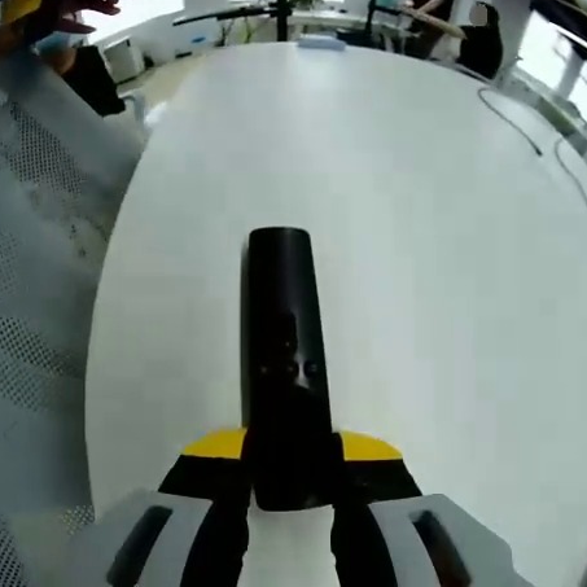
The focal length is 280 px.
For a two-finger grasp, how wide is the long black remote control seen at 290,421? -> around 3.5 cm
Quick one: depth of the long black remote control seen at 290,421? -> around 10.8 cm
